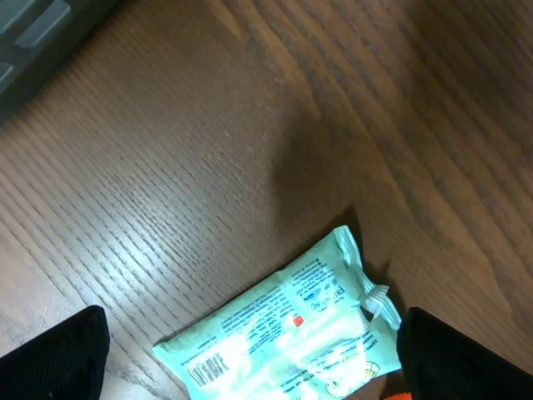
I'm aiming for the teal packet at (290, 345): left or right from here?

I'd say right.

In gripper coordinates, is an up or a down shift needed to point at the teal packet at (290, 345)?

Go down.

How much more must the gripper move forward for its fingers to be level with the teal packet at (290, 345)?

Estimated 7.1 centimeters.

